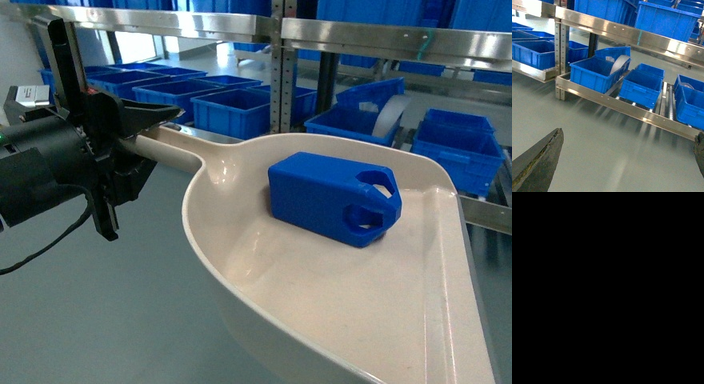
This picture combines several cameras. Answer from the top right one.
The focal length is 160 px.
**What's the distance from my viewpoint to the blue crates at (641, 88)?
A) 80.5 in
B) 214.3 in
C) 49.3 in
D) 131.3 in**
C

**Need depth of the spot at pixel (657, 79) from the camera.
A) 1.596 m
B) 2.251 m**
A

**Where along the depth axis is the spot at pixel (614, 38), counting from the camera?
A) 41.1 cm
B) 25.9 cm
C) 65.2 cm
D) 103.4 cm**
D

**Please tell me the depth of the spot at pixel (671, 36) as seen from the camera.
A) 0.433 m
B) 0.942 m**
B

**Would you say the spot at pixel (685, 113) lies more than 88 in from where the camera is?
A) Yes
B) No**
B

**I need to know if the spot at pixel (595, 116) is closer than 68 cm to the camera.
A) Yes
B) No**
B

